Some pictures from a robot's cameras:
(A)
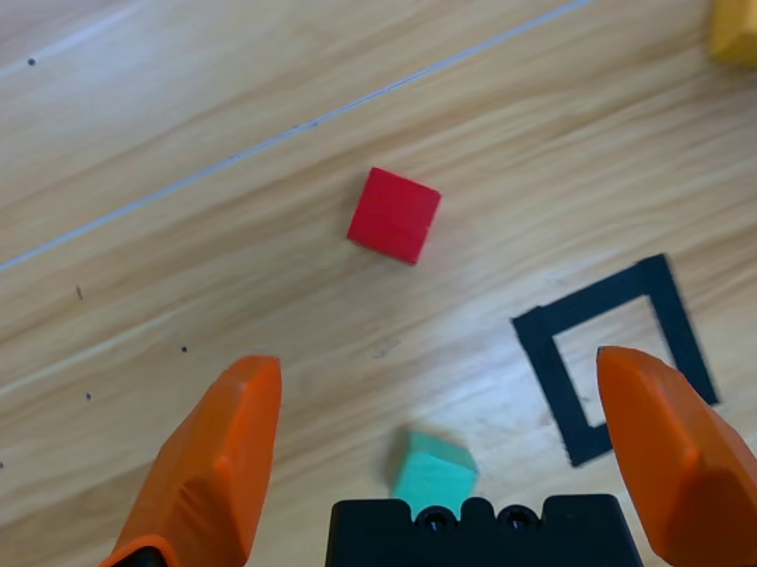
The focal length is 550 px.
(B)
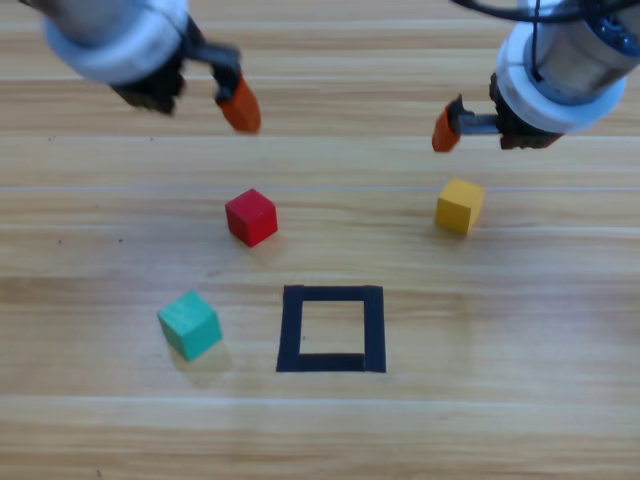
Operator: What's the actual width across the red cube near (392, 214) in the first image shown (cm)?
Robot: 4.1 cm
